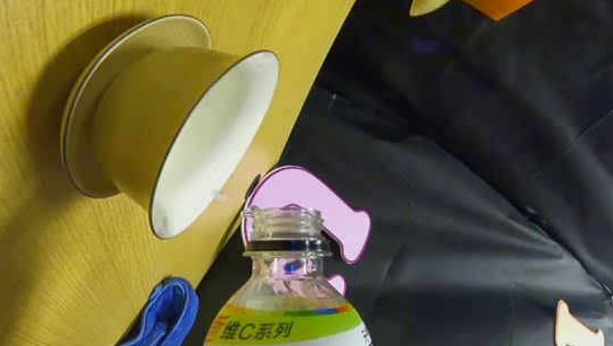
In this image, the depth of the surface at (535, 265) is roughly 960 mm.
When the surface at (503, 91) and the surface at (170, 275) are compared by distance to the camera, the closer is the surface at (170, 275).
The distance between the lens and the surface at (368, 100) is 1075 mm.
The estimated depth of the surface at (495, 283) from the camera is 869 mm.
